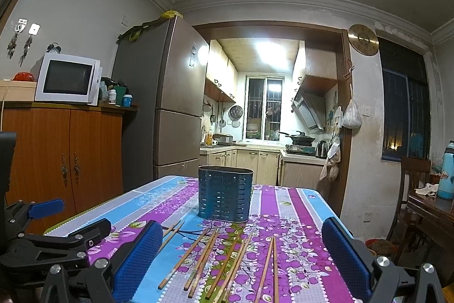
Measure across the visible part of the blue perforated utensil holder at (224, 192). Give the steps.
True size: about 14.3 cm
Edges: (198, 191), (250, 196)
Size in pixels = sqrt((250 - 198)^2 + (196 - 191)^2) = 52 px
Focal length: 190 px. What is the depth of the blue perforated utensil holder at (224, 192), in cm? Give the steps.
Distance = focal length * true size / size in pixels = 190 * 14.3 / 52 = 52.2 cm
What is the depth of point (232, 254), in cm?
36.7
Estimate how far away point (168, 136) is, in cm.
116.8
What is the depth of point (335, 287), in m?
0.26
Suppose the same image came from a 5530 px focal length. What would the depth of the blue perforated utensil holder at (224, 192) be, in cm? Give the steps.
Distance = focal length * true size / size in pixels = 5530 * 14.3 / 52 = 1520.8 cm
